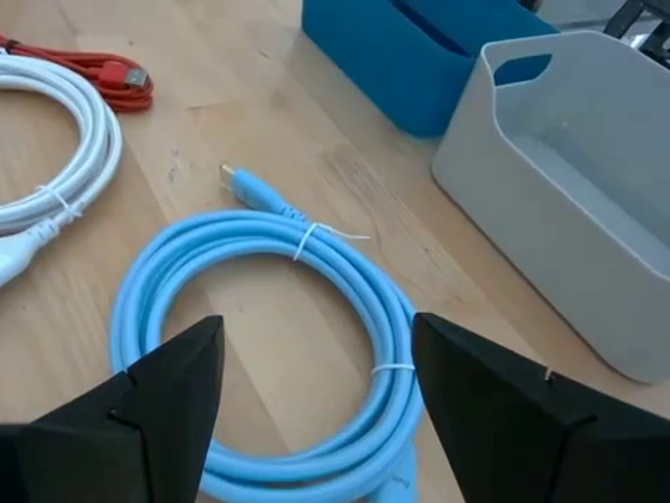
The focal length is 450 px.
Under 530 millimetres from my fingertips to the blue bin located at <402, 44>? yep
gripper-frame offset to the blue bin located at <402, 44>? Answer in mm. Shift 75 millimetres right, 81 millimetres up and 233 millimetres forward.
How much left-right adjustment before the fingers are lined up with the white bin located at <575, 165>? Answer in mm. Something like 213 millimetres right.
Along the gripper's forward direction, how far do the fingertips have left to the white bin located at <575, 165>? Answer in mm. Something like 239 millimetres.
